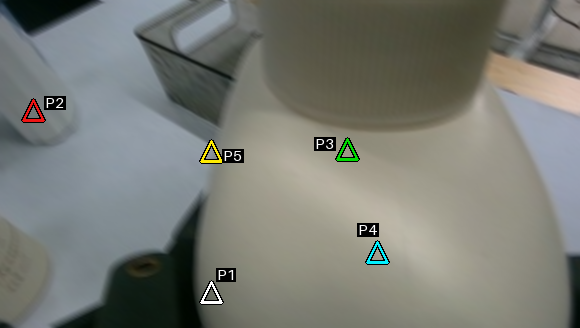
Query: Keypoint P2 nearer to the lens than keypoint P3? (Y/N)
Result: N
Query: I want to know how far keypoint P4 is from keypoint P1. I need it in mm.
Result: 32
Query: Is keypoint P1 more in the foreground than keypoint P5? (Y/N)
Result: Y
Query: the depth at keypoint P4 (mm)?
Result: 58
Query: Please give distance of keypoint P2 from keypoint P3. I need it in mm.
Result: 365
